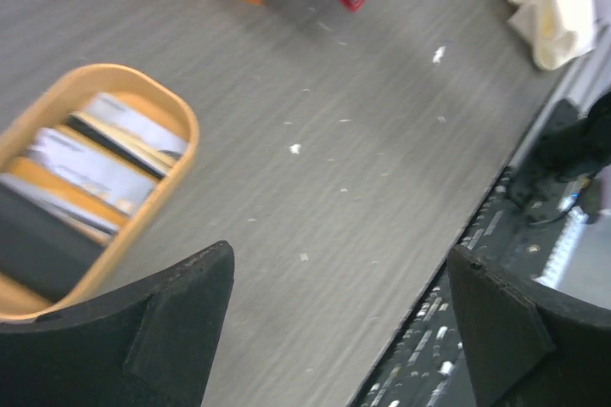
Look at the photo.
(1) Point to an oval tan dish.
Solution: (185, 127)
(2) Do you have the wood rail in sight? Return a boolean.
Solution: False
